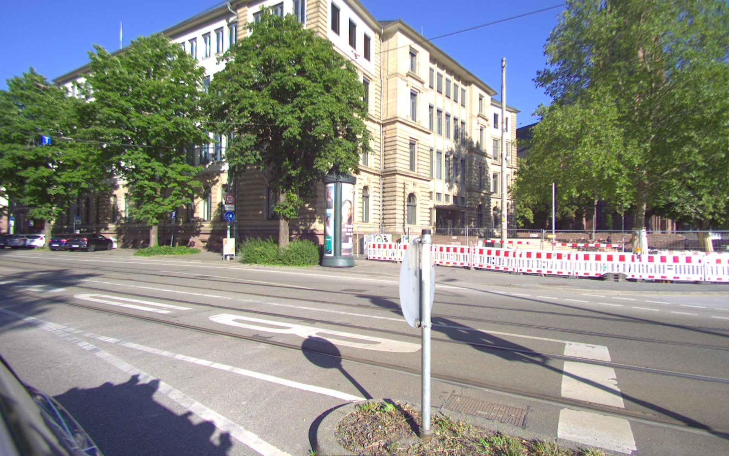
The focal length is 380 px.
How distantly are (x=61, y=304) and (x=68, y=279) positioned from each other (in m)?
5.75

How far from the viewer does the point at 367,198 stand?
3266cm

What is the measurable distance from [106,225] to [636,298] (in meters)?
44.9

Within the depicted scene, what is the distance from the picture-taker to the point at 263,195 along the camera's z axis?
2815cm

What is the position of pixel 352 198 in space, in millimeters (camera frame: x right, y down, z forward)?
(-310, -1359, 18665)

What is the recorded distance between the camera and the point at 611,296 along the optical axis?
10437 mm

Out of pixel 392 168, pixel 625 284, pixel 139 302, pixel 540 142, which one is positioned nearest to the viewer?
pixel 139 302

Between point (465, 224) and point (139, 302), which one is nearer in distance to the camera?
point (139, 302)

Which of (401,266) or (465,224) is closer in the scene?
(401,266)

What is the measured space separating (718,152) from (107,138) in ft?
126

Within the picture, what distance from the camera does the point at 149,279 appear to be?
12.7 metres

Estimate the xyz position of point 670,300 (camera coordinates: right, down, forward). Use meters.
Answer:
(8.18, 1.86, 9.93)

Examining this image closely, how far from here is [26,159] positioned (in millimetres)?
30135

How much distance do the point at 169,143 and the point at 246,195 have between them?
6.28m

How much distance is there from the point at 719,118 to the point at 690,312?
64.9 ft

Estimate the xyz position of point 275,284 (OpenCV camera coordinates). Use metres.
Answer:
(-2.55, 1.74, 11.66)

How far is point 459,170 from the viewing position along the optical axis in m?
42.5

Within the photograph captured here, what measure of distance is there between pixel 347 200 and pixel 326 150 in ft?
8.27

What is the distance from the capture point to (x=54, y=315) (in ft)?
22.8

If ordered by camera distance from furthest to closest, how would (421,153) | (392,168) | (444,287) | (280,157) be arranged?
1. (421,153)
2. (392,168)
3. (280,157)
4. (444,287)

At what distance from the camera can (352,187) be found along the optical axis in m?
18.7

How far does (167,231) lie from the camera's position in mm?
33986

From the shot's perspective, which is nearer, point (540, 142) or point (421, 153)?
point (540, 142)
